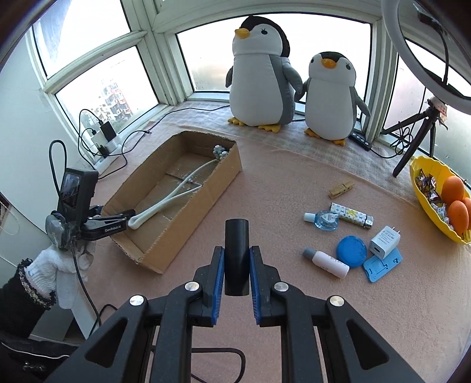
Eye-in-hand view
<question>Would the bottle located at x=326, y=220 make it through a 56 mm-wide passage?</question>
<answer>yes</answer>
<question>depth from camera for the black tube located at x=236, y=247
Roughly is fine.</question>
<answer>116 mm</answer>
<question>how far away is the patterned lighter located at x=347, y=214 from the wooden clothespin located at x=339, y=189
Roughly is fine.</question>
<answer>50 mm</answer>
